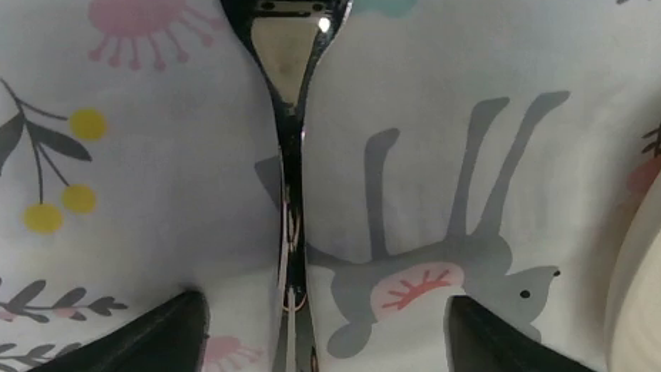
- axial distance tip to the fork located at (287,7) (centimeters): 2
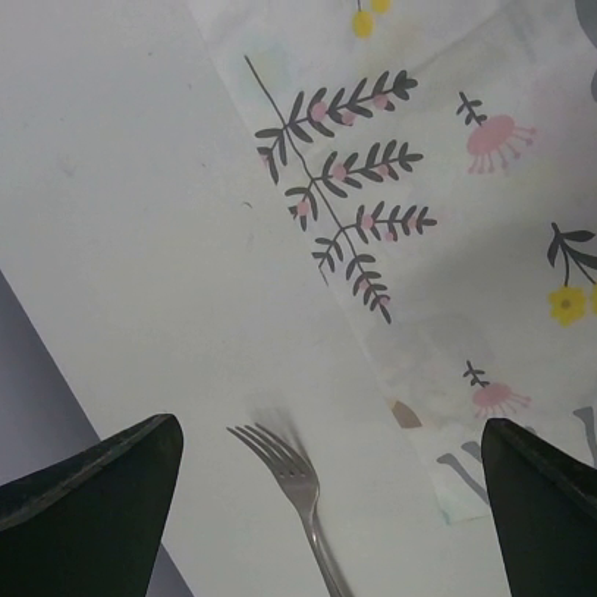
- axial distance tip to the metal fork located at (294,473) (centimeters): 7
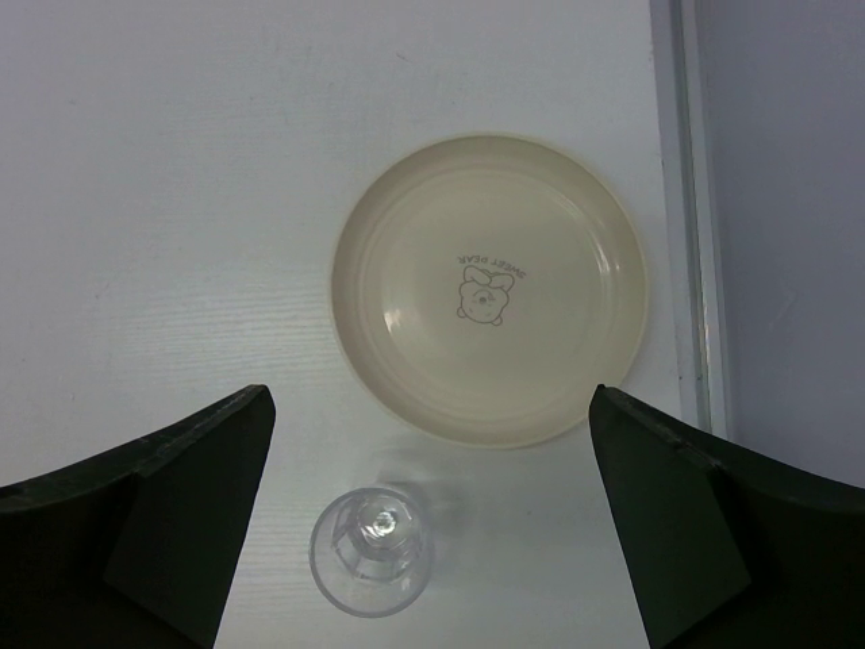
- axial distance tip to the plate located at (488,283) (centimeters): 17
